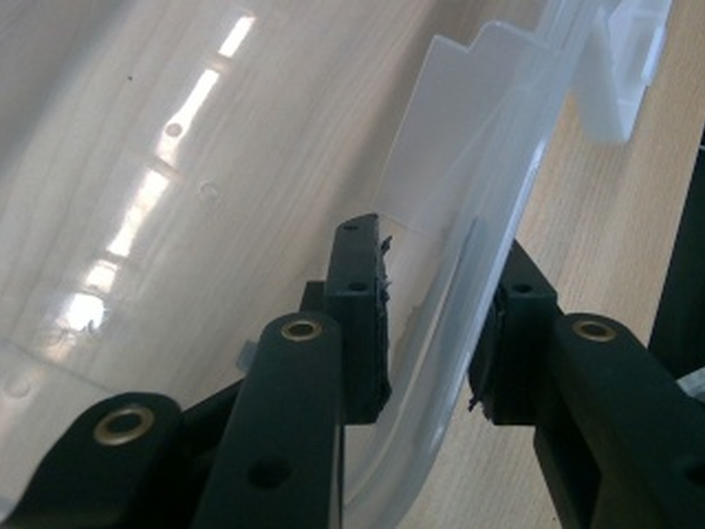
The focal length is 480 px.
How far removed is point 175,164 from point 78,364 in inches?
2.87

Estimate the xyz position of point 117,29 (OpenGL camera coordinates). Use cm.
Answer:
(-8.7, 8.7, -18.2)

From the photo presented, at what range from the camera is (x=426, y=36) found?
0.194 meters

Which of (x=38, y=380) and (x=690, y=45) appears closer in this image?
(x=38, y=380)

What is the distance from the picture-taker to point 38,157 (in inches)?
6.65

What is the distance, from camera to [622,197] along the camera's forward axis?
0.613 feet

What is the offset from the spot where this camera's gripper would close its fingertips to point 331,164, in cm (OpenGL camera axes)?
(-1.9, 3.2, -7.1)

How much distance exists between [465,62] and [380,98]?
112mm

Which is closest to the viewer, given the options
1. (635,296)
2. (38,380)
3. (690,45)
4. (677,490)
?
(677,490)

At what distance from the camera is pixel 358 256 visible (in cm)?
9.1

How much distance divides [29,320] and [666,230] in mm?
233

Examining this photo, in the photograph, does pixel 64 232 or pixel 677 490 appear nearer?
pixel 677 490

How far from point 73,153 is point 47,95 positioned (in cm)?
2.4

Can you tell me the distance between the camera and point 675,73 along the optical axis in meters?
0.203

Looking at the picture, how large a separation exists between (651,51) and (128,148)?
0.171 metres

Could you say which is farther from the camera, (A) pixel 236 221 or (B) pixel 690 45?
(B) pixel 690 45

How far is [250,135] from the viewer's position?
17.8 cm

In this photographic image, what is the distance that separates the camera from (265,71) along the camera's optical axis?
0.184m

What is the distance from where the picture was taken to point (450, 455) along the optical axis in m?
0.159

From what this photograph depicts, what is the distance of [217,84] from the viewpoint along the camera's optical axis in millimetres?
181

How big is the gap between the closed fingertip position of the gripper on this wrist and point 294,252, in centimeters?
7.0

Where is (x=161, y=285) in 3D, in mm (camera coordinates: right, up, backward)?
(-63, -7, -163)

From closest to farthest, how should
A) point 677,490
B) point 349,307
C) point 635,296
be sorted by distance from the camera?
1. point 677,490
2. point 349,307
3. point 635,296

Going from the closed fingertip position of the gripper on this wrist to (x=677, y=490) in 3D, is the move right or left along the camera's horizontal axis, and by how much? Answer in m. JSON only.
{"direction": "right", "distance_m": 0.020}

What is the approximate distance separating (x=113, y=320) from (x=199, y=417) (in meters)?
0.107

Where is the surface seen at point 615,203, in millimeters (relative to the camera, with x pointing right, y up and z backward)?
(106, 25, -186)

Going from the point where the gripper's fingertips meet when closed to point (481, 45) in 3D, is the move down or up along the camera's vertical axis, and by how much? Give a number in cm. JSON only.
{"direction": "up", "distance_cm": 3.0}
